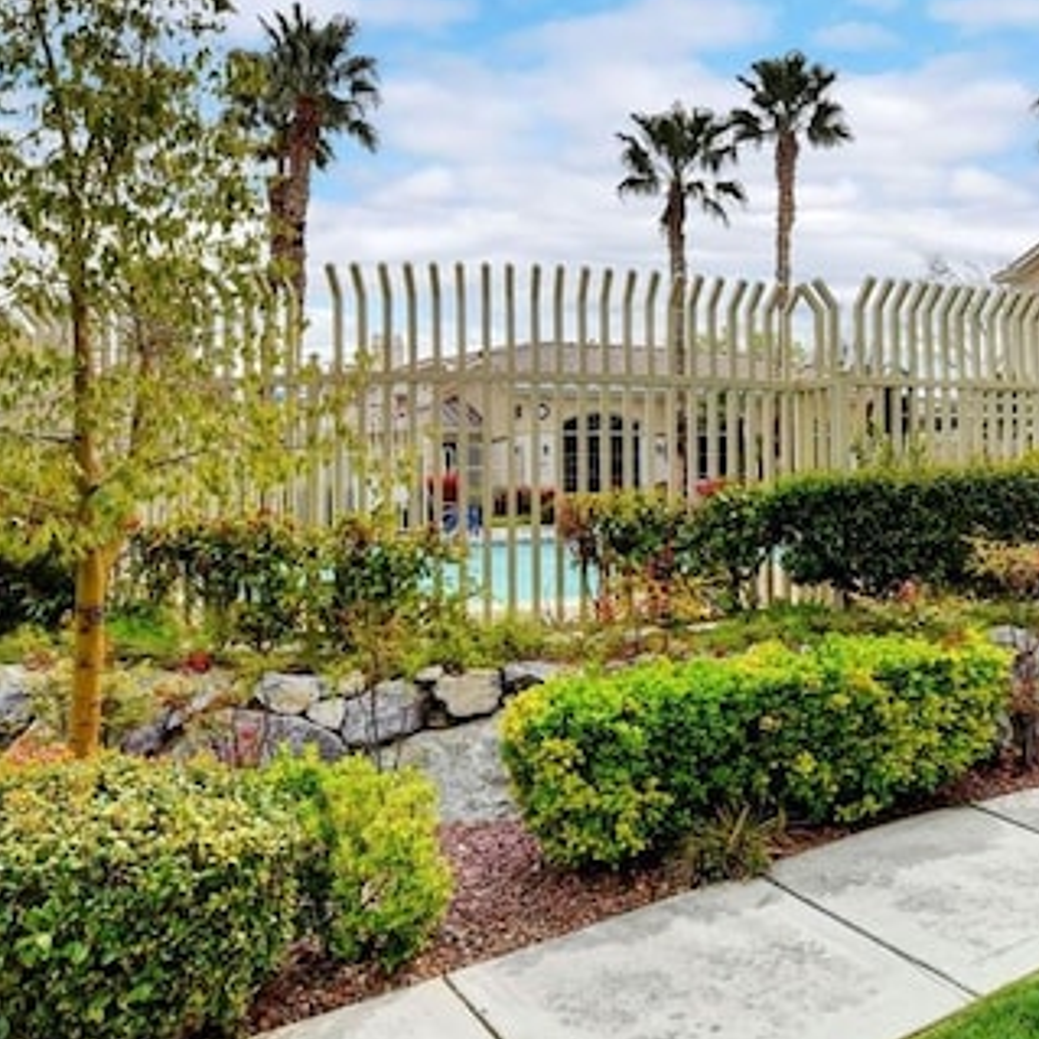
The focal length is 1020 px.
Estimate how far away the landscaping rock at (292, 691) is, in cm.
566.4
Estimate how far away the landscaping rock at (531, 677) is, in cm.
598.0
